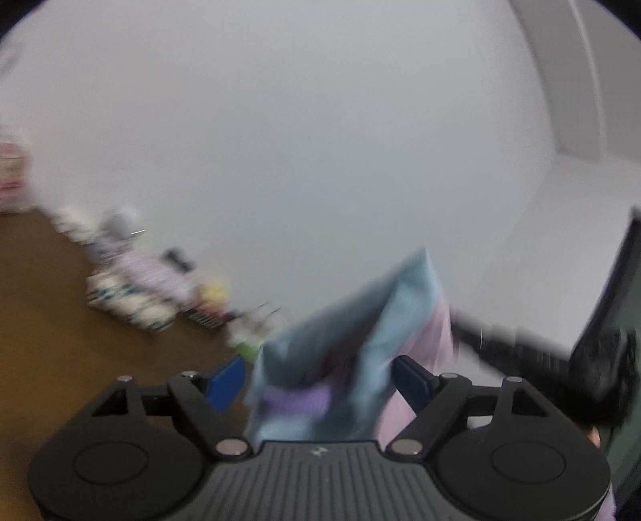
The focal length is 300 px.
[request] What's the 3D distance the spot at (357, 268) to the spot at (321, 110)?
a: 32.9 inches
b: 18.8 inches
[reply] b: 18.8 inches
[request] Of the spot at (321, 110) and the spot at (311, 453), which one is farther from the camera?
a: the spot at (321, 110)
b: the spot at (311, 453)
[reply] a: the spot at (321, 110)
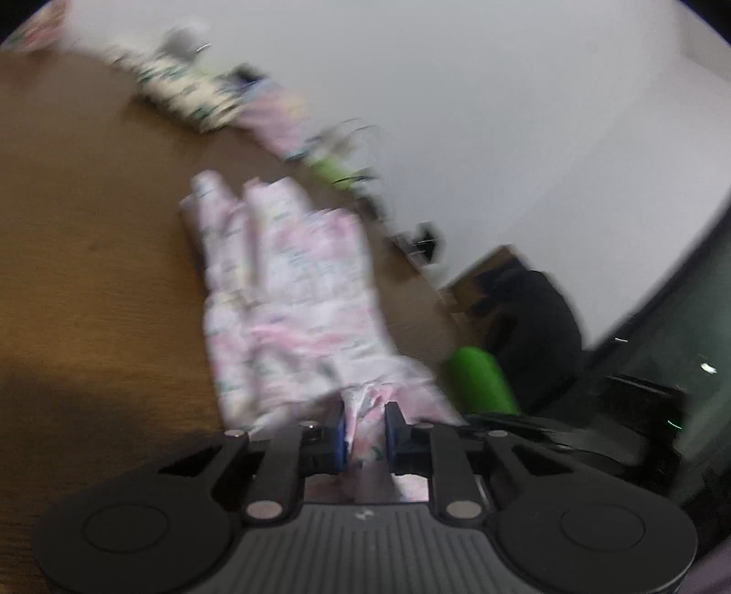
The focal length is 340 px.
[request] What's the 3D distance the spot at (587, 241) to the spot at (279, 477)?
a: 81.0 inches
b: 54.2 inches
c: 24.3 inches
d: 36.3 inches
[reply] b: 54.2 inches
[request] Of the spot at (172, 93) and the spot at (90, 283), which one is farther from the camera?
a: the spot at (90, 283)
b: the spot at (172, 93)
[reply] b: the spot at (172, 93)
